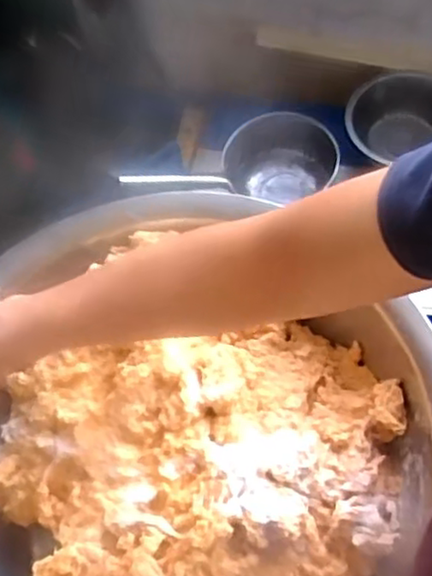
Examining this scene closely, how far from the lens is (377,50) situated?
3.266 feet

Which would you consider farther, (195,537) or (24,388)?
(24,388)

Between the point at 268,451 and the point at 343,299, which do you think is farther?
the point at 268,451

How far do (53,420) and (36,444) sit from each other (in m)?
0.024

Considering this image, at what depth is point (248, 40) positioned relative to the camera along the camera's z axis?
99.9 centimetres

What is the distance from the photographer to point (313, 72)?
40.88 inches

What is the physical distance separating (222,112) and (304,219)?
72.6 cm

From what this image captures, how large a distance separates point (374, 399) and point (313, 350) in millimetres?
79

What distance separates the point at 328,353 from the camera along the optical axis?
2.105ft

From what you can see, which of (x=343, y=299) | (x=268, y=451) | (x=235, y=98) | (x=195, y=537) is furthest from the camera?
(x=235, y=98)

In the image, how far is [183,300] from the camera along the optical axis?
1.450 ft

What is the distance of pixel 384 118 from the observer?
100.6 cm

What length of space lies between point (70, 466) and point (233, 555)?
0.158 m

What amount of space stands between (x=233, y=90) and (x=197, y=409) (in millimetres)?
632

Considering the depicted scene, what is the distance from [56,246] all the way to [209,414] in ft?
0.675

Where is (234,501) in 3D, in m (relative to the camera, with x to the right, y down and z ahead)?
(0.017, 0.170, 0.549)

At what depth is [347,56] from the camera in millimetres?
1011

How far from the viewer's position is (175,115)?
106.1 cm

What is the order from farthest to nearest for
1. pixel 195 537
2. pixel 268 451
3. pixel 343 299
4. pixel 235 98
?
pixel 235 98, pixel 268 451, pixel 195 537, pixel 343 299

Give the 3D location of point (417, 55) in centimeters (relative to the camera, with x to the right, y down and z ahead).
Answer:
(30.5, -35.2, 98.1)

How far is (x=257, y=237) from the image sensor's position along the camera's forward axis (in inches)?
15.78

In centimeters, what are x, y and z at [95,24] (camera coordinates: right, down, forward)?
(-13.6, -30.3, 77.8)

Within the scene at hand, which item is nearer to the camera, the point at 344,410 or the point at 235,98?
the point at 344,410
